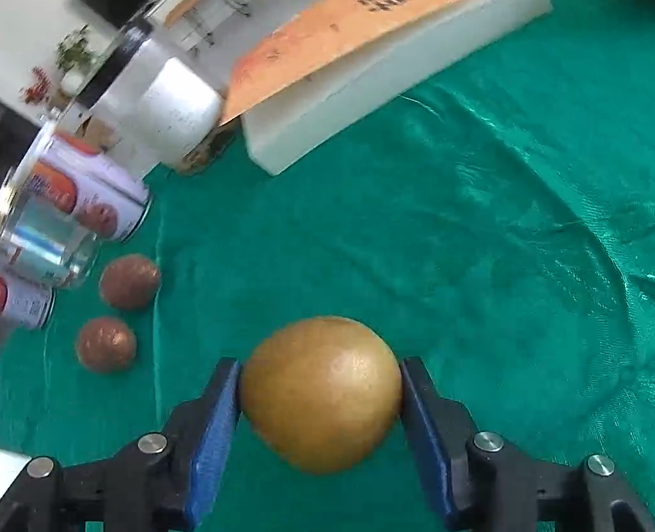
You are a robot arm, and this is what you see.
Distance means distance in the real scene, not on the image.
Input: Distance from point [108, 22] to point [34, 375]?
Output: ~261.3 centimetres.
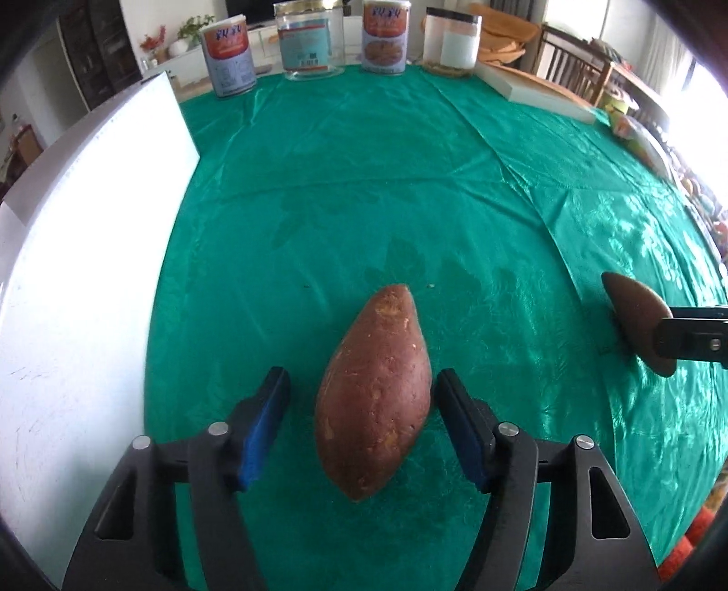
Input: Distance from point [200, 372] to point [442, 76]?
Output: ~46.2 centimetres.
